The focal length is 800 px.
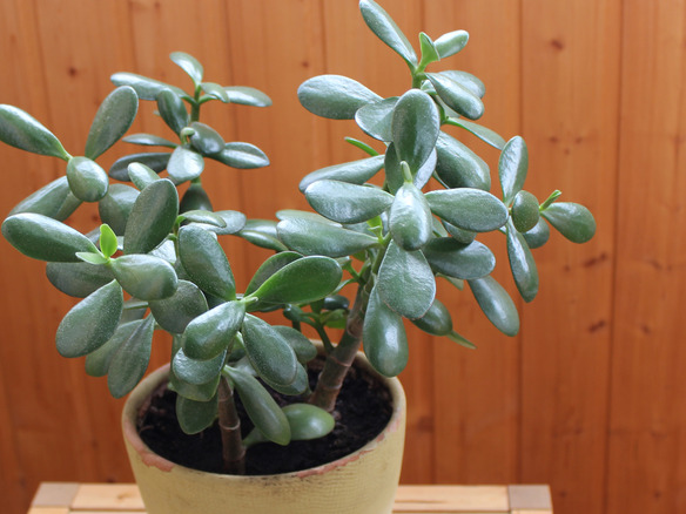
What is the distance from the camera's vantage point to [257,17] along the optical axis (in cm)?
150

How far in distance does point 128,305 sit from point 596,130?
1102 millimetres

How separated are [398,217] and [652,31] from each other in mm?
1121

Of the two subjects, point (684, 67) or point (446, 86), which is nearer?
point (446, 86)

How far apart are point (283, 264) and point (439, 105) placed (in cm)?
20

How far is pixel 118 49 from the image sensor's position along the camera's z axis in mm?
1537

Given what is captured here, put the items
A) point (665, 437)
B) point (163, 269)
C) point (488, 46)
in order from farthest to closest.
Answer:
1. point (665, 437)
2. point (488, 46)
3. point (163, 269)

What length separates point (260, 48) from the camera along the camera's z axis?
4.96 ft

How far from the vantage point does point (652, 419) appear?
1.75 m

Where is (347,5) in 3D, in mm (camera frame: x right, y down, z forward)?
(7, -461, 1474)

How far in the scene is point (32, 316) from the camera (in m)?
1.74

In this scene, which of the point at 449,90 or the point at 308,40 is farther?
the point at 308,40

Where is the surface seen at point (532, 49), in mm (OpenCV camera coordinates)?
(347, -381, 1498)

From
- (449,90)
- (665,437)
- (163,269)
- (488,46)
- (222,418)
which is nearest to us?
(163,269)

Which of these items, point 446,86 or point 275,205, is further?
point 275,205

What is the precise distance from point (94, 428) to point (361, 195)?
1449 mm

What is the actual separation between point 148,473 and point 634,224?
1.17 m

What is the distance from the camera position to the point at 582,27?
4.87 ft

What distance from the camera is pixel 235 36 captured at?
151cm

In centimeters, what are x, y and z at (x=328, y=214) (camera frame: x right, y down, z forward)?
(-1, -3, 58)

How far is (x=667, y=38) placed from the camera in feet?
4.86

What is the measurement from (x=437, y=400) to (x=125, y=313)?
1131mm

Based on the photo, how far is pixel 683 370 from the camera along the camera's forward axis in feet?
5.57
